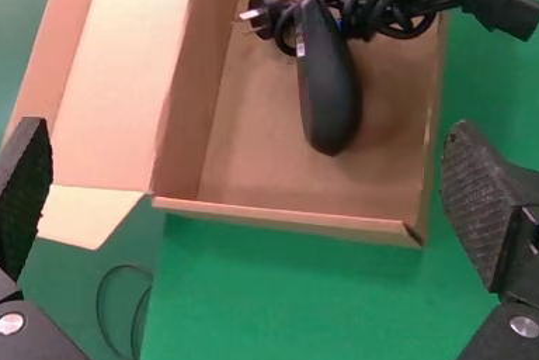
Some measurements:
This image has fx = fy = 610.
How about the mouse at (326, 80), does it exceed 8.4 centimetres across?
no
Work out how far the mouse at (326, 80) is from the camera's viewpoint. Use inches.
~14.6 inches
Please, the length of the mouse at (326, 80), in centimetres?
~9.4 centimetres
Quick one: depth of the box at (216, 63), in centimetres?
~47.7 centimetres
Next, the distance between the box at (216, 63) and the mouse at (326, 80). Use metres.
~0.126 metres
